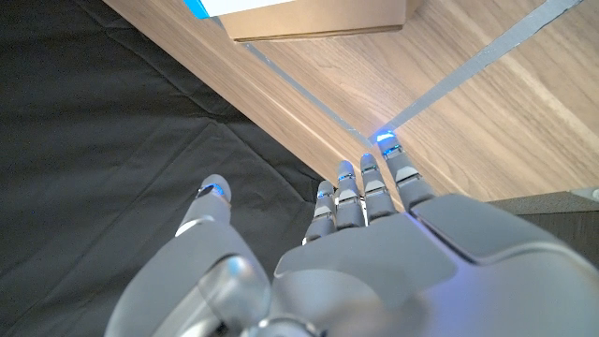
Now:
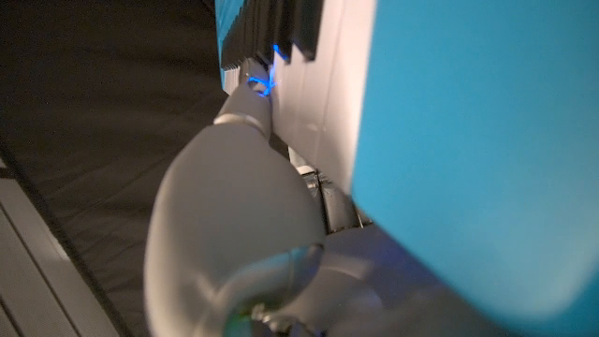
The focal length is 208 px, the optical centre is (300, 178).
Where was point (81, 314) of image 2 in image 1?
out of view
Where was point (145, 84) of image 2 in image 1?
[67, 143]
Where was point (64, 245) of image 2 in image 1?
out of view
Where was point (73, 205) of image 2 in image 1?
out of view
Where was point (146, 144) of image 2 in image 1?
[86, 211]
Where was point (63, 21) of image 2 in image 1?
out of view
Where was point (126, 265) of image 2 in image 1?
out of view
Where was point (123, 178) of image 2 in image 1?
[63, 262]
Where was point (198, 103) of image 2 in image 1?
[143, 146]
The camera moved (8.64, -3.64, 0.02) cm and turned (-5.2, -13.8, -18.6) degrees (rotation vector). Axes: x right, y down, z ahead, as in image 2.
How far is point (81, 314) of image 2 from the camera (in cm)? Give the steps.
In image 1: out of view, so can't triangulate
Estimated depth ≈ 64.4 cm
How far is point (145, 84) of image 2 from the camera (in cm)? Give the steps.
In image 1: (67, 143)
Lens distortion: small, but non-square pixels can throw off triangulation
Estimated depth ≈ 67.7 cm
